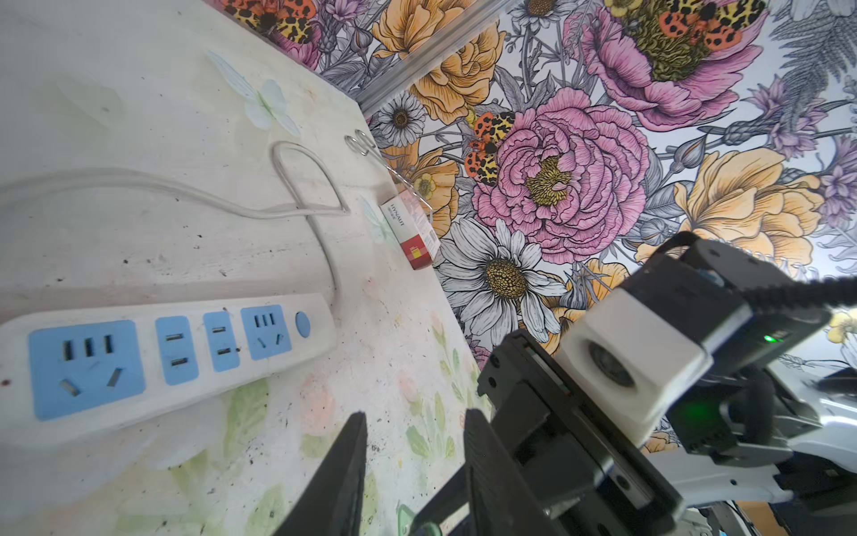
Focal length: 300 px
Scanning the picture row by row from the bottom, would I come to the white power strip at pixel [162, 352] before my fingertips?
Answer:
no
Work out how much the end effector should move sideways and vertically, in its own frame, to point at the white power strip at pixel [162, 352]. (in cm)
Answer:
13.4 cm left and 2.4 cm down
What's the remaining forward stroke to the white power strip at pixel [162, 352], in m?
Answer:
roughly 0.057 m
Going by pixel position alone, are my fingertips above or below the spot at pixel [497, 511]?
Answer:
above
